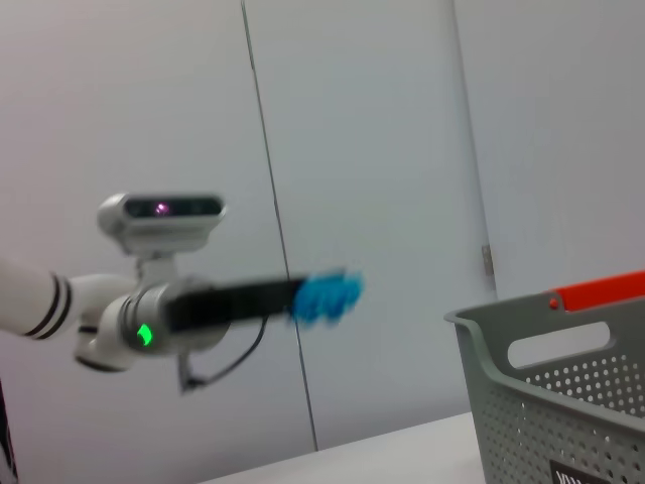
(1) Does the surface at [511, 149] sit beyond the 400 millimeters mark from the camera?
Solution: Yes.
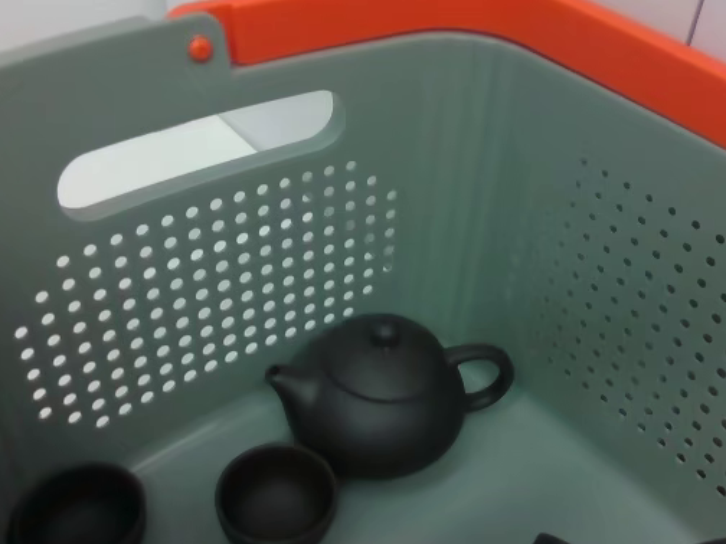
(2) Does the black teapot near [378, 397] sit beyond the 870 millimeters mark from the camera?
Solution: No.
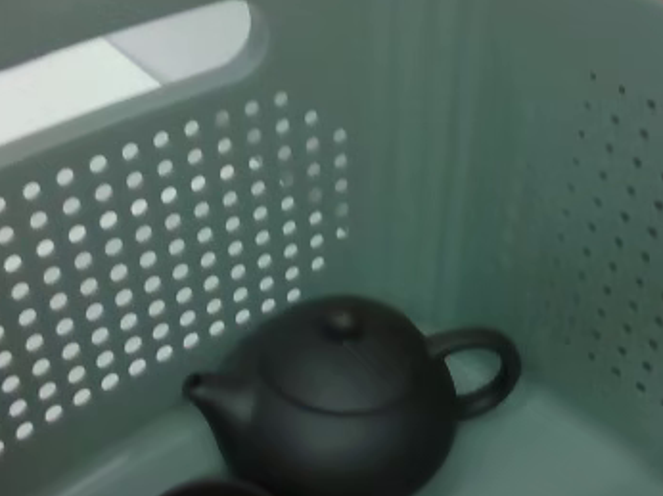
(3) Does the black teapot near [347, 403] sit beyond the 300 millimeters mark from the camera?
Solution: Yes.
